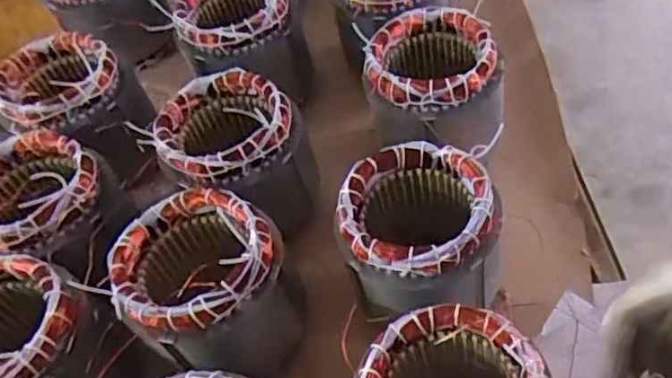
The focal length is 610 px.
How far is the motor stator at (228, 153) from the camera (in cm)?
71.6
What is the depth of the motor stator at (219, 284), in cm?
59.2
